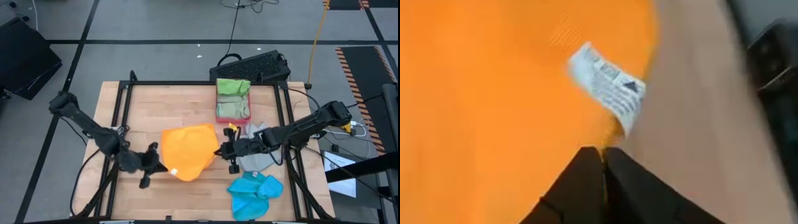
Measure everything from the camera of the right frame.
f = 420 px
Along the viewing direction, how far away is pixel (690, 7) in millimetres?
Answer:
about 402 millimetres
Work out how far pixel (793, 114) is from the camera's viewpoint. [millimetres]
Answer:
about 334 millimetres
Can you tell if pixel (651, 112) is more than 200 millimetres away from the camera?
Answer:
yes
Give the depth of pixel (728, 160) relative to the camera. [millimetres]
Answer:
about 327 millimetres
